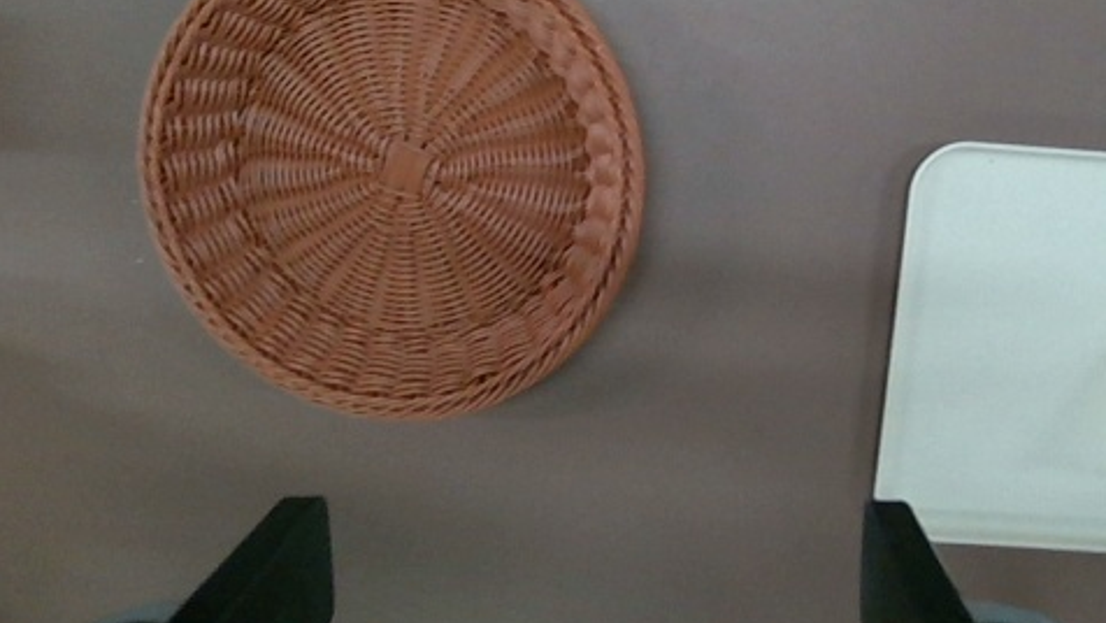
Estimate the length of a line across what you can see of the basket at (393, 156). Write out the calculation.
True size ≈ 28.9 cm
Opposite edges: (142, 166), (642, 166)
Size in the image = 642 − 142 = 500 px
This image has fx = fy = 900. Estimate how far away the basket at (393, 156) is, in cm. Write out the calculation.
Distance from the camera = focal length × true size / size in the image = 900 × 28.9 / 500 = 52.0 cm
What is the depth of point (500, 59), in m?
0.544
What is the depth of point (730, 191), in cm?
57.0
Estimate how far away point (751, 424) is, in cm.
59.5
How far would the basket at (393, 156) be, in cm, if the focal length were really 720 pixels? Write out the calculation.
Distance from the camera = focal length × true size / size in the image = 720 × 28.9 / 500 = 41.6 cm
